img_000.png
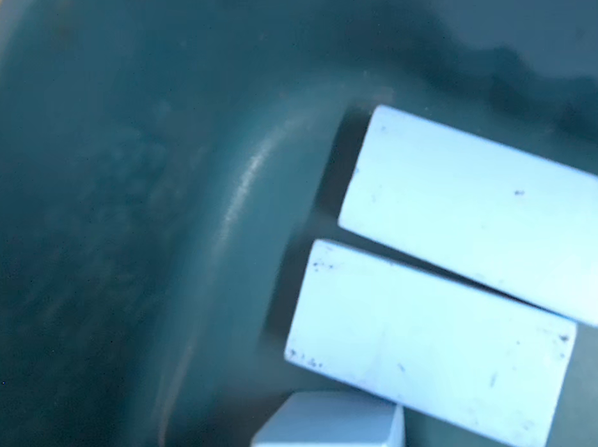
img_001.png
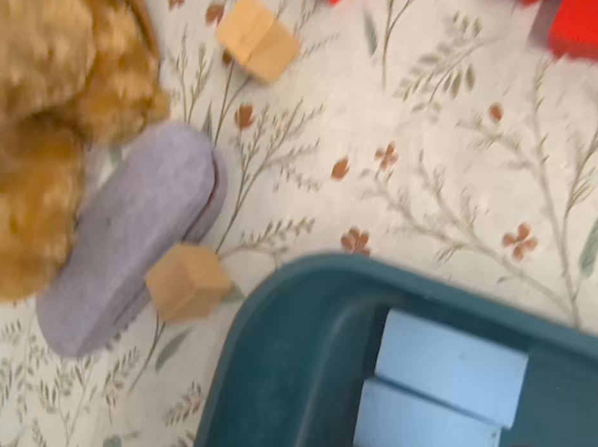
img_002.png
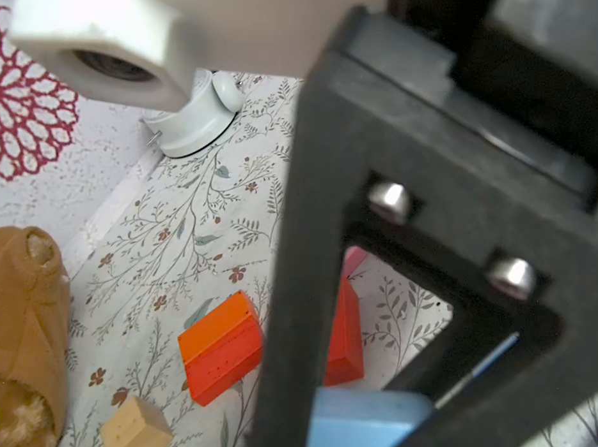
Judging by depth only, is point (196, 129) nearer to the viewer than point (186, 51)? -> no
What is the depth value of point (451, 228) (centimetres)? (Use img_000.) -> 8.6 centimeters
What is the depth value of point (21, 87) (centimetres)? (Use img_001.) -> 18.4 centimeters
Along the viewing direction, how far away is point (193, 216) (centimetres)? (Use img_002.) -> 46.2 centimeters
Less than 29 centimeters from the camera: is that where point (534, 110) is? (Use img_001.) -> yes
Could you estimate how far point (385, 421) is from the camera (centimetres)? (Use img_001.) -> 18.3 centimeters
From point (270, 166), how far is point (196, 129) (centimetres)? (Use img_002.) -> 13.2 centimeters
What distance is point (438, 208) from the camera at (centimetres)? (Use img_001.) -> 19.3 centimeters
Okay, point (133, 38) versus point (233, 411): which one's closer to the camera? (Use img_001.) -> point (233, 411)
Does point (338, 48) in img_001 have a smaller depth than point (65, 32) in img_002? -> no
